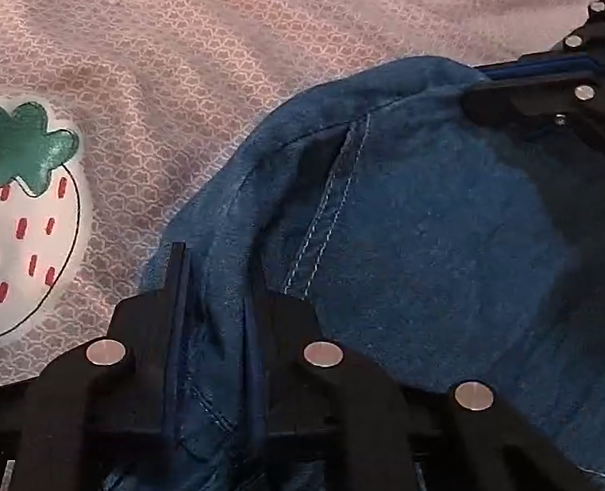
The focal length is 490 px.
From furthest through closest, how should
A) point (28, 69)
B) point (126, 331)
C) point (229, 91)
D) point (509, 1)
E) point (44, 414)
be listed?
point (509, 1), point (229, 91), point (28, 69), point (126, 331), point (44, 414)

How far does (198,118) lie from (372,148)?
0.192 ft

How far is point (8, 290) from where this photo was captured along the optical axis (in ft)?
0.377

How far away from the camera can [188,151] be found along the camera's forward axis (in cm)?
14.9

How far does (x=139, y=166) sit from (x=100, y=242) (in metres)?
0.028

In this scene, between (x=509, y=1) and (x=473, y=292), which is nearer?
(x=473, y=292)

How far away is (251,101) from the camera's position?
0.166m

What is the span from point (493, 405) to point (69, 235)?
0.111 meters

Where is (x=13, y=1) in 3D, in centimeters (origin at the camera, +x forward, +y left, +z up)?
(14.5, 10.9, 9.1)

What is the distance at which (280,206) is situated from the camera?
0.423ft

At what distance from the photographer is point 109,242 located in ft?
0.420

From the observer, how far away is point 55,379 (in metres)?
0.068

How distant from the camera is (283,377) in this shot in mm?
80

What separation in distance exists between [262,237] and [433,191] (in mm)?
66

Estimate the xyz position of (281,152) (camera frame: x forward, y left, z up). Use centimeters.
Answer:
(13.1, 0.6, 2.5)

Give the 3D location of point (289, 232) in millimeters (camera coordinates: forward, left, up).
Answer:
(132, 4, 4)

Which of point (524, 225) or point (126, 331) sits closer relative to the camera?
point (126, 331)

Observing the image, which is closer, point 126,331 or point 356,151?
point 126,331

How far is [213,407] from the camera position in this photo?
0.334 ft

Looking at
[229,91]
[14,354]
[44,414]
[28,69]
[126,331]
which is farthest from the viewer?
[229,91]

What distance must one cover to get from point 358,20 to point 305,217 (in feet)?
0.403

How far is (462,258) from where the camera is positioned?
0.155 m

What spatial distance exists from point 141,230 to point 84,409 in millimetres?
76
